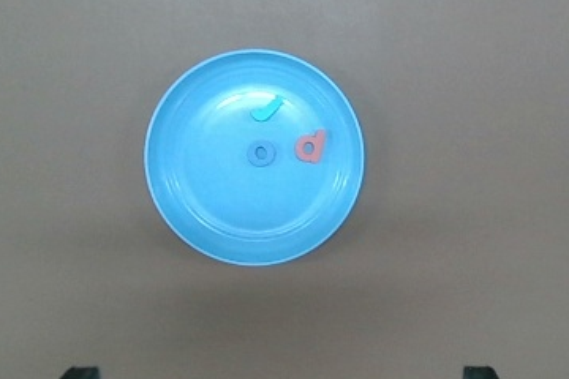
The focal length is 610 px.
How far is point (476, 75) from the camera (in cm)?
58.8
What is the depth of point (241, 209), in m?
0.572
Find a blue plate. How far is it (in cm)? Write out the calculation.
Position in the image: (256, 138)
Opposite edges: (146, 157), (364, 157)
Size in pixels = 364 - 146 = 218 px
Real size: about 19.7 cm
Distance = focal length * real size / size in pixels = 610 * 19.7 / 218 = 55.1 cm
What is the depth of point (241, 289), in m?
0.588
